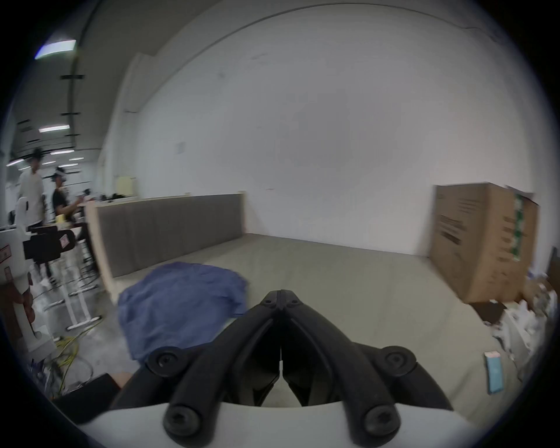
### If you measured from the camera, would the spot at pixel (407, 238) or the spot at pixel (157, 319) be closer?
spot at pixel (157, 319)

### Report the depth value at the spot at pixel (213, 207). I need it in millimeters. Number only.
1099

### At what distance from the camera does the spot at pixel (279, 201) appear, in millimeters? Number only.
1324

### Which of the spot at pixel (149, 168) and the spot at pixel (215, 325) is at the front, depth-wise?
spot at pixel (215, 325)

### How far into the scene is the spot at pixel (196, 232), counting from the camera, in millimeters? Number only.
982

